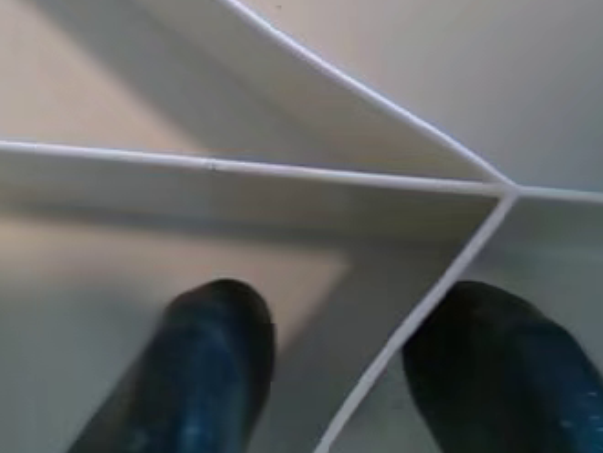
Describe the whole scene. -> The camera looks down at a pale, smooth surface split into sections by thin, light-coloured upright walls that meet at a point on the right. Two dark, shiny, rounded gripper tips reach in from the bottom edge, one on either side of a slanting wall. Soft shadows fall across the sections.
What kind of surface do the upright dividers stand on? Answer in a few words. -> A smooth, pale beige-grey surface
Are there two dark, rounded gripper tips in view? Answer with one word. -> Yes
So how far away from us is the spot at column 222, row 101 in this picture in m? Round it. Number only. -> 0.11
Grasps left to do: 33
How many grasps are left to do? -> There are 33 grasps left to do.
Looking at this photo, would you say the spot at column 483, row 307 is nearer to the camera than the spot at column 497, row 165? Answer yes or no. -> Yes.
